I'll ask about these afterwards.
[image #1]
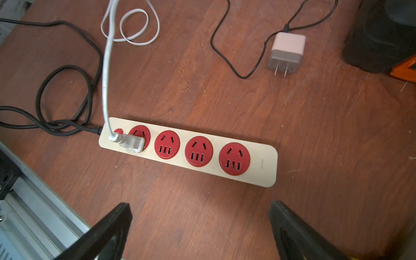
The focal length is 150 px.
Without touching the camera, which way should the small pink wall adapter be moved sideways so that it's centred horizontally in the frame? left
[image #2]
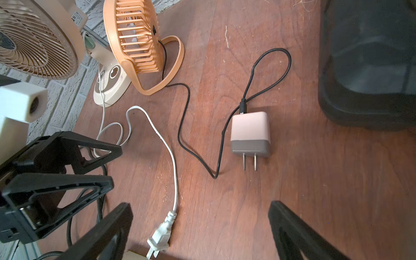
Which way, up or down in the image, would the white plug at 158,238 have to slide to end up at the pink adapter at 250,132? up
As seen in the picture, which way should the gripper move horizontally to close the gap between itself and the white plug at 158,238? left
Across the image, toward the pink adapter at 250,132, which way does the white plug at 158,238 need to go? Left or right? right
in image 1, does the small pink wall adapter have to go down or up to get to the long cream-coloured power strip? down
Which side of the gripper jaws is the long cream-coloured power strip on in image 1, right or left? right
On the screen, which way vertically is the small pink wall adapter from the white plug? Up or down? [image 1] up
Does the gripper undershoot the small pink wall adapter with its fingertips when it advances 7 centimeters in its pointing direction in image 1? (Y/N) Y.
